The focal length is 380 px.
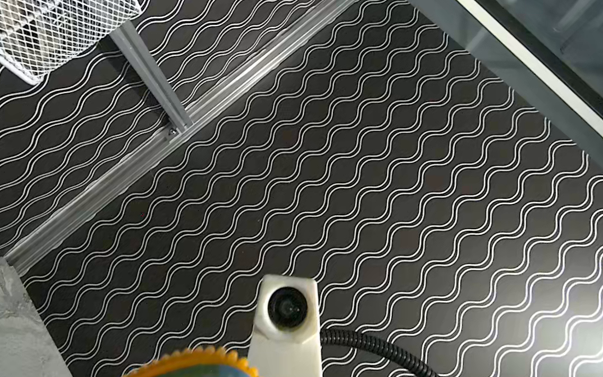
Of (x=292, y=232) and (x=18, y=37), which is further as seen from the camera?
(x=292, y=232)

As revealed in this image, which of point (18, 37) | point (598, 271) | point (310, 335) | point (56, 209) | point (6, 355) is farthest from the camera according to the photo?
point (598, 271)

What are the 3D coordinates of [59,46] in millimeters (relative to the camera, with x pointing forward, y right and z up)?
(256, -180, 98)

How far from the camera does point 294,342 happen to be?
0.19 metres

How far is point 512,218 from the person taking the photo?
25.85 inches

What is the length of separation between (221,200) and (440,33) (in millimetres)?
510

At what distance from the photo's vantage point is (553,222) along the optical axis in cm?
65.6

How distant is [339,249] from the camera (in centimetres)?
64.0

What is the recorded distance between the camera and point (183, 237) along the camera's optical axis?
63.5 cm

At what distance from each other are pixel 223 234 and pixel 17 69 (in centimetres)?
42.5

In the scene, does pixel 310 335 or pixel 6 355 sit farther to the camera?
pixel 6 355

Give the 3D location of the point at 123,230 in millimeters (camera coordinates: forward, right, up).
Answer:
(632, -315, -68)

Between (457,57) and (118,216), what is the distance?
68.1 cm

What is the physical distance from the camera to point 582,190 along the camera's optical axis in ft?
2.20

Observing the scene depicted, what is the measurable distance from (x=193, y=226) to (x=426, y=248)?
0.39 m

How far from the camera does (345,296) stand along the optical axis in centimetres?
62.2

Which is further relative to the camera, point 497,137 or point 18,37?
point 497,137

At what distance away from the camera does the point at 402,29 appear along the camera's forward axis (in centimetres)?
73.9

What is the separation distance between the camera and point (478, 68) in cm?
72.2

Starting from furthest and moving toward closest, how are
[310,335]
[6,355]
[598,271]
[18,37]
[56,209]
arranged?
[598,271]
[56,209]
[6,355]
[18,37]
[310,335]

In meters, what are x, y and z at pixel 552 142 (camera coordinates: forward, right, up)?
(0.690, 0.428, 0.075)

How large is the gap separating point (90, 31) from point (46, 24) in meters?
0.03

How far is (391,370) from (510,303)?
0.690 ft
